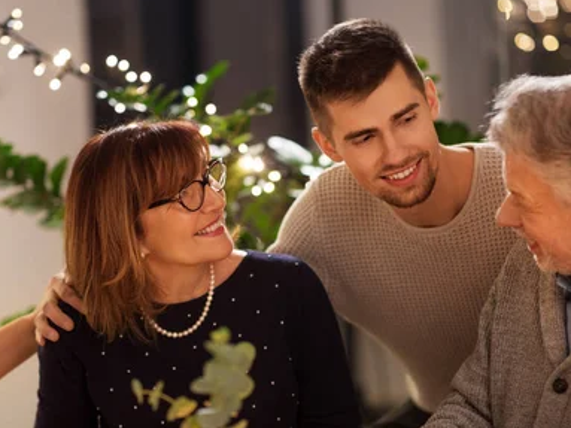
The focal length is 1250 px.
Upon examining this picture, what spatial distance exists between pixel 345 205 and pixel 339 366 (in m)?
0.51

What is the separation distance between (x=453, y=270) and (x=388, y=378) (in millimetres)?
1903

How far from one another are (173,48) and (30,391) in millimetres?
1665

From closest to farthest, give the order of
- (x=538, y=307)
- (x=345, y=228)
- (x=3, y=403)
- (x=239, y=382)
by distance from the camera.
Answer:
(x=239, y=382), (x=538, y=307), (x=345, y=228), (x=3, y=403)

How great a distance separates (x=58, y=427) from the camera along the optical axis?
2.48 m

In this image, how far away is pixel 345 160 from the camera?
2.69m

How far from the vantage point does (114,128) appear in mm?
2490

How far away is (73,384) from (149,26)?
128 inches

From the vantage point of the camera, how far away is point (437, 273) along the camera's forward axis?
2815 millimetres

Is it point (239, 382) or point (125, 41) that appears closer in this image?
point (239, 382)

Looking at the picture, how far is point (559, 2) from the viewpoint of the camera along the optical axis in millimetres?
4532

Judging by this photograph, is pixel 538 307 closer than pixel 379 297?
Yes

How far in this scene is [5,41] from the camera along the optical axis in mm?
5295

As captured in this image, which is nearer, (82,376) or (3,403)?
(82,376)

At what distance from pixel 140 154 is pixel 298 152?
1.39 m

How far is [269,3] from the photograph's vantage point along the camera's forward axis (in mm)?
5626

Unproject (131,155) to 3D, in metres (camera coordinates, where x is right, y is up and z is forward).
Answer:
(-0.30, 0.11, 2.43)

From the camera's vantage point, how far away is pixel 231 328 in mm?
2477

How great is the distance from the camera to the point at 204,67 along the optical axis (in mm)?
5676

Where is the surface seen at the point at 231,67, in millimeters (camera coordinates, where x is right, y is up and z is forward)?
(-244, 664, 5677)

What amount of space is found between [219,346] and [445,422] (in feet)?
2.89

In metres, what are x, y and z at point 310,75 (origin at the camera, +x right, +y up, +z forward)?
(0.05, 0.30, 2.67)

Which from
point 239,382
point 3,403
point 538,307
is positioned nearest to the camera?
point 239,382
